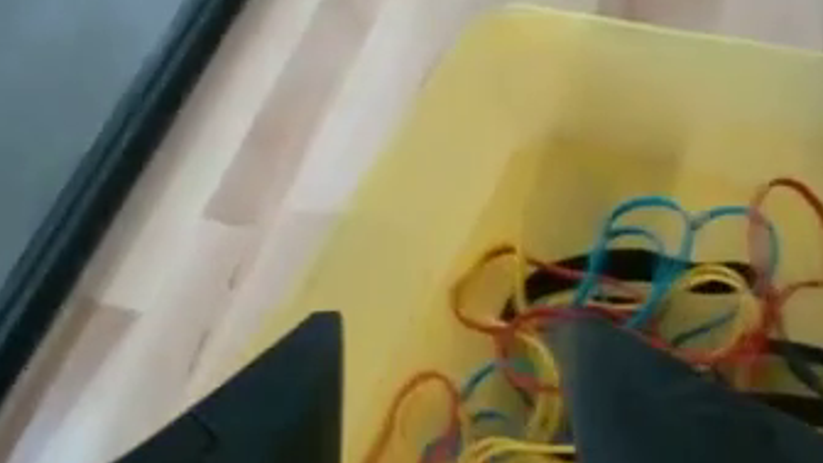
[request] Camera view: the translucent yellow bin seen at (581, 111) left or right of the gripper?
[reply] Right
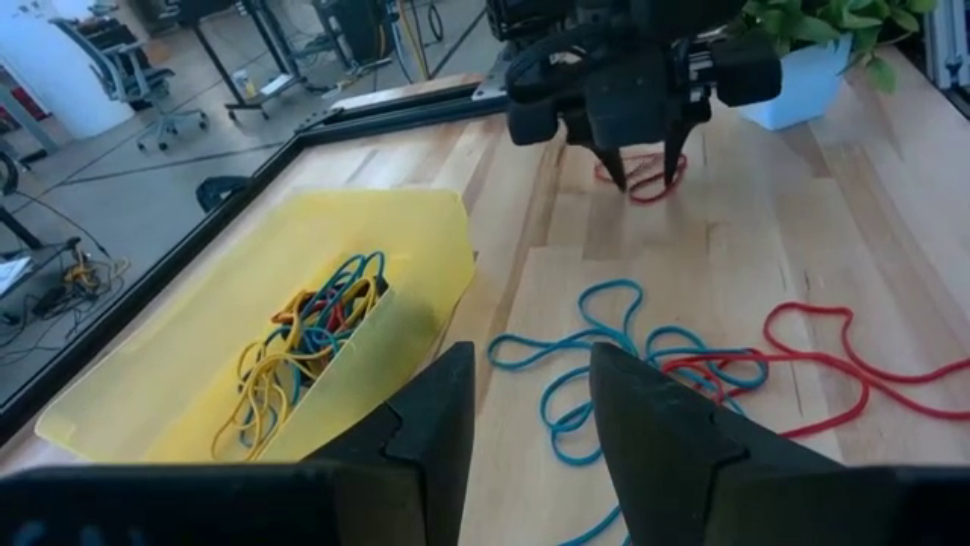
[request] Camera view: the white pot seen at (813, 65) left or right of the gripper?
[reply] Right
